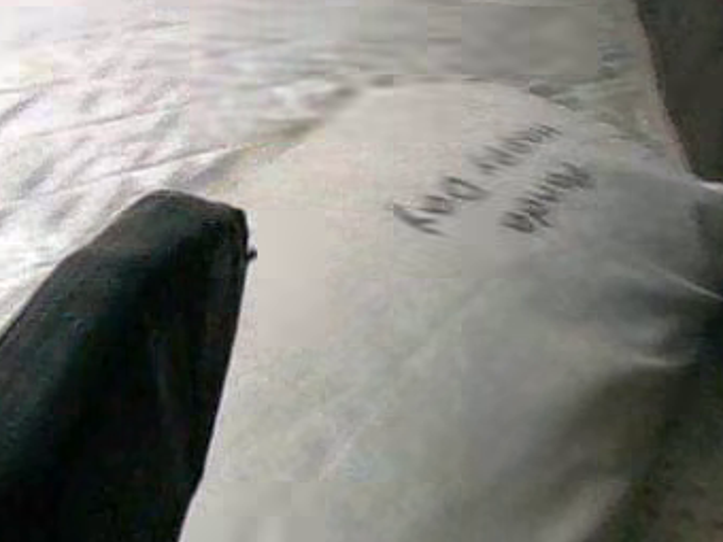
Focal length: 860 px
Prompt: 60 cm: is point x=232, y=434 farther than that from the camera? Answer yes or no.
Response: no

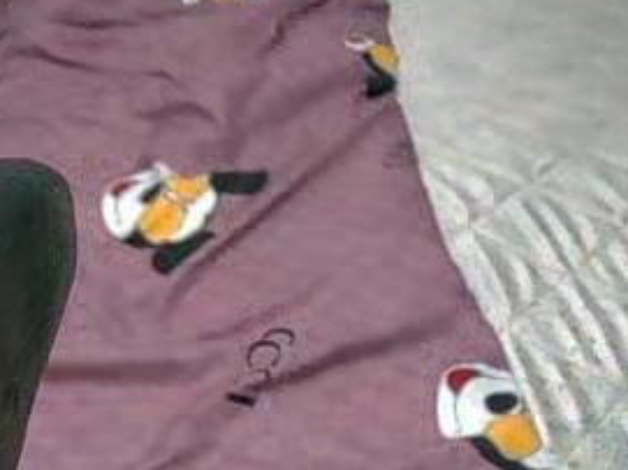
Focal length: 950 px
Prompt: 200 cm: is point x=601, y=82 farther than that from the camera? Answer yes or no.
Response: no

